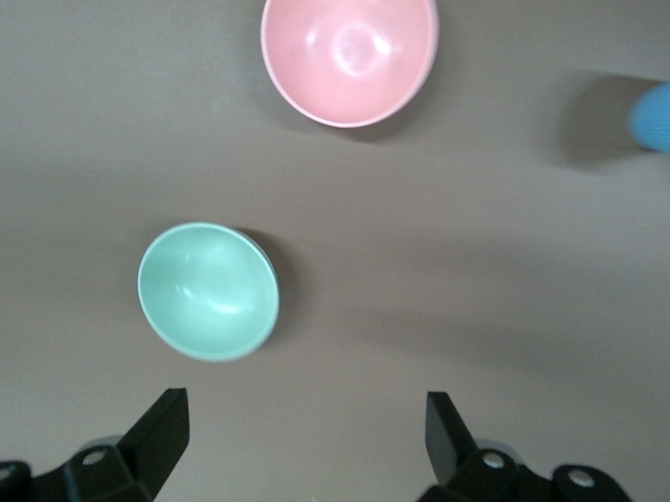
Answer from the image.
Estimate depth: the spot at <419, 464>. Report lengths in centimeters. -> 47 cm from the camera.
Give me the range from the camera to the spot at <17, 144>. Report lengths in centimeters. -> 41 cm or so.
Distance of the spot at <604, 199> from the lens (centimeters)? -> 38 cm, roughly.
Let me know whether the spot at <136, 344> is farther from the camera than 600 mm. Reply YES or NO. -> NO
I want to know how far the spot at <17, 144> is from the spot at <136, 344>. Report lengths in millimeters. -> 243 mm
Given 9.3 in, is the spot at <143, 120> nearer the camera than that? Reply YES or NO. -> NO
